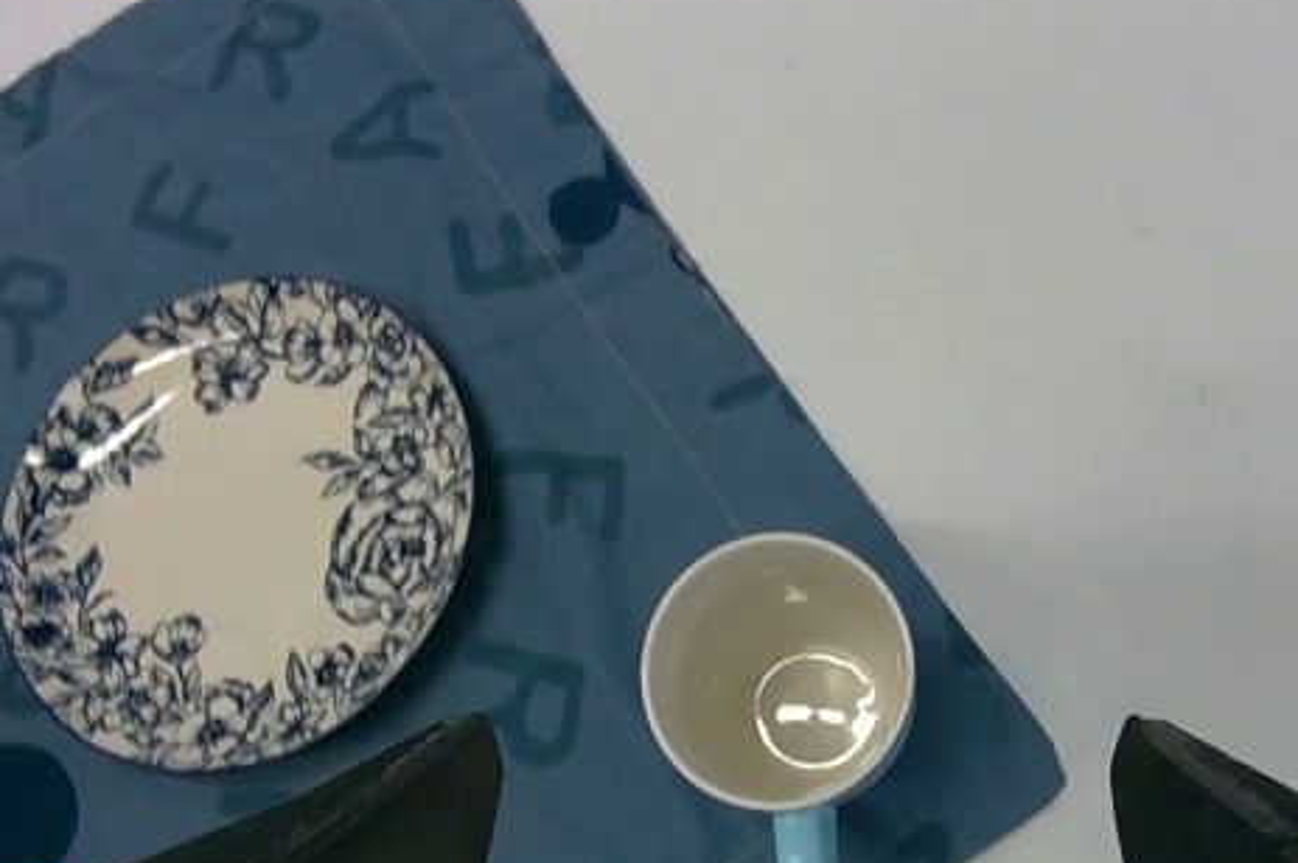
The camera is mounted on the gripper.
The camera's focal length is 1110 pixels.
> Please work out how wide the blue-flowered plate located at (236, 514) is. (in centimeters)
21.2
